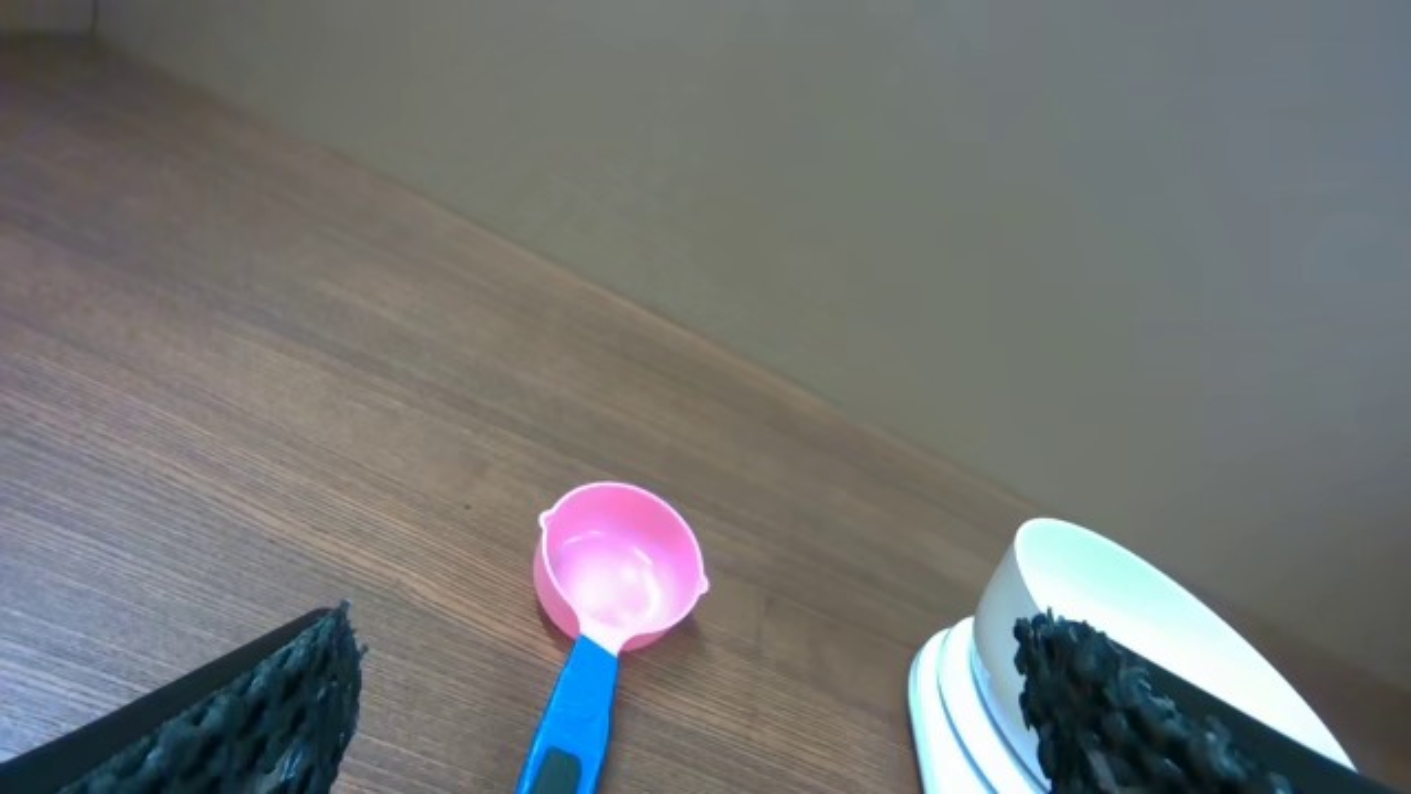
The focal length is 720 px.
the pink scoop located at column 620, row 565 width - 7 centimetres
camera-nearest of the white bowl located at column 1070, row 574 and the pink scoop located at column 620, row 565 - The pink scoop
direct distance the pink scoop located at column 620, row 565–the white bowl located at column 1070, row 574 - 24 centimetres
